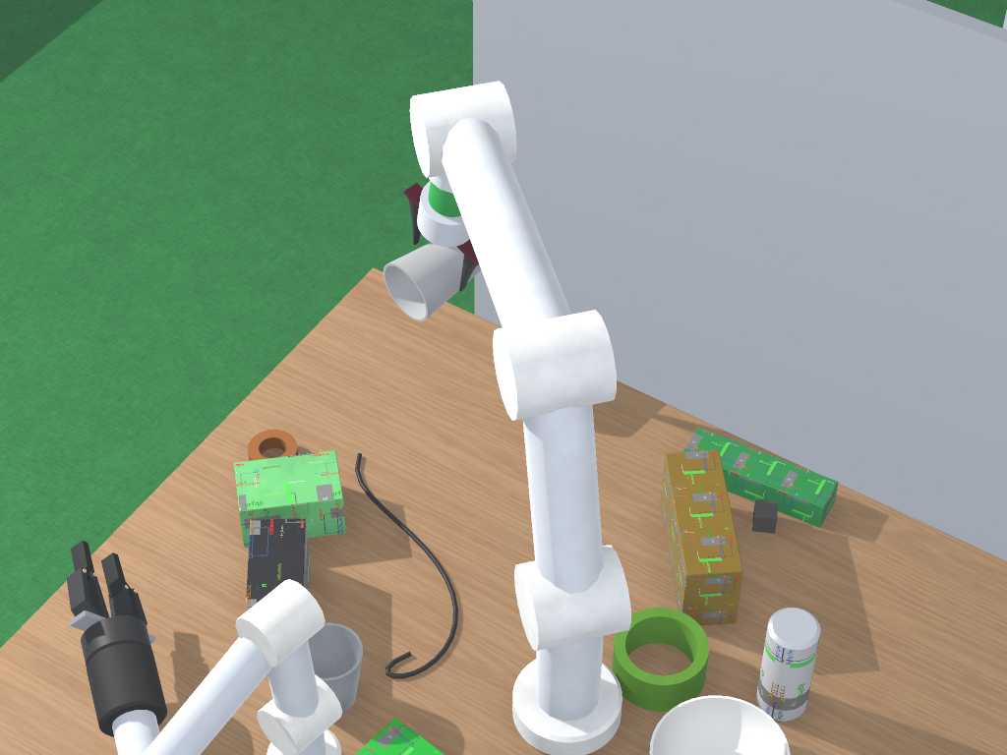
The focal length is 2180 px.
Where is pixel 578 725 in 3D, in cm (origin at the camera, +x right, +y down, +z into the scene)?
(7.7, 35.6, 222.4)

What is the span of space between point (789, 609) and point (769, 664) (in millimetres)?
60

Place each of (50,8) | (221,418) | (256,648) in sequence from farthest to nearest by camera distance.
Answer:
(50,8) → (221,418) → (256,648)

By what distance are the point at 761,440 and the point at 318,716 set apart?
0.98 meters

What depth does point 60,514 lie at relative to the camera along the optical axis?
3.60m

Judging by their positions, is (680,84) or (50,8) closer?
(680,84)

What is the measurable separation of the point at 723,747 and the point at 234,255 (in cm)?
201.7

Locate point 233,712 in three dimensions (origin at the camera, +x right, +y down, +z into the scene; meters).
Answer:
(-0.259, 0.321, 2.087)

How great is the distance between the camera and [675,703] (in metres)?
2.27

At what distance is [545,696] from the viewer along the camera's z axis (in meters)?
2.21

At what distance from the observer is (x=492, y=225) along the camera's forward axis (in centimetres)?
211.6

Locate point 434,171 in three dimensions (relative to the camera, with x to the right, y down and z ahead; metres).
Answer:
(-0.072, -0.215, 2.265)

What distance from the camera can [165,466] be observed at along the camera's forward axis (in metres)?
3.67

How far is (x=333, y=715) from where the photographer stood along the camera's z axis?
2145mm

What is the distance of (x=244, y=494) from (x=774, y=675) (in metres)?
0.61

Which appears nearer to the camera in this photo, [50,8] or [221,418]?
[221,418]

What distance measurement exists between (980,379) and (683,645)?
0.56 meters

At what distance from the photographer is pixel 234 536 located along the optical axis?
2434 millimetres

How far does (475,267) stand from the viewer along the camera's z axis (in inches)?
98.99

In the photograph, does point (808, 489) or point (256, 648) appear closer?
point (256, 648)

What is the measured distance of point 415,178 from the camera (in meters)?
4.17

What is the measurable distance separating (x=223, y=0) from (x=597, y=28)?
209.8 cm

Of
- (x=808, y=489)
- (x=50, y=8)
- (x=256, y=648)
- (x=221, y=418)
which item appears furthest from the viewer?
(x=50, y=8)
